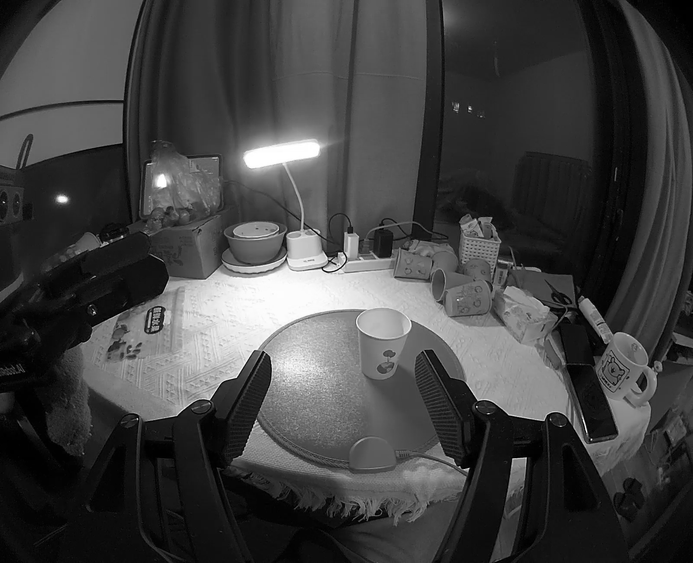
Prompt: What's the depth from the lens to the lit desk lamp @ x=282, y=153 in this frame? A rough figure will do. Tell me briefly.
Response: Around 47 cm.

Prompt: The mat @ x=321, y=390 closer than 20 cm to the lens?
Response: no

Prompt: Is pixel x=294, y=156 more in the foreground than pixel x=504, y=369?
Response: no

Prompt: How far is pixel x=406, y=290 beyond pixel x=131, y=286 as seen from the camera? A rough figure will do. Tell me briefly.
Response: 50 cm farther.

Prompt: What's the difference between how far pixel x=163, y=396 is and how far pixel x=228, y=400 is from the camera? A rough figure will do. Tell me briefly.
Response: Roughly 21 cm farther from the camera.

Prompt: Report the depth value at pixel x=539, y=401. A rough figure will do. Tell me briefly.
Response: It's about 29 cm away.

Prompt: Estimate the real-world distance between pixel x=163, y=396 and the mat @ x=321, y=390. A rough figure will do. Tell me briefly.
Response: ~23 cm

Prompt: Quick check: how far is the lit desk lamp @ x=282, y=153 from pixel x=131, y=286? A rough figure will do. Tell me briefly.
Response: Somewhere around 47 cm.

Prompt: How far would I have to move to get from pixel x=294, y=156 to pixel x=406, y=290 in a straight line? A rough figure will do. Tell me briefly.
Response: I'd say 38 cm.

